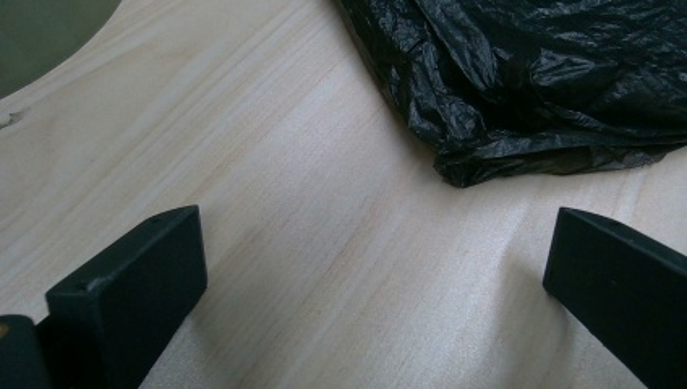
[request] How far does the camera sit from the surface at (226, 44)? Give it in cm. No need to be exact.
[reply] 14
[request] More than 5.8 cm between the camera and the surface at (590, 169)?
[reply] yes
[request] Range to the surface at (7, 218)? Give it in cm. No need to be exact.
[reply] 11
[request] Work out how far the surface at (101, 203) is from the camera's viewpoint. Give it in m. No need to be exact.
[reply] 0.11
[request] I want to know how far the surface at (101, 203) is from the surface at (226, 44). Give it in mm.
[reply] 76
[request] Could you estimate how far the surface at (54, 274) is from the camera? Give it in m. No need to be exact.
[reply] 0.10
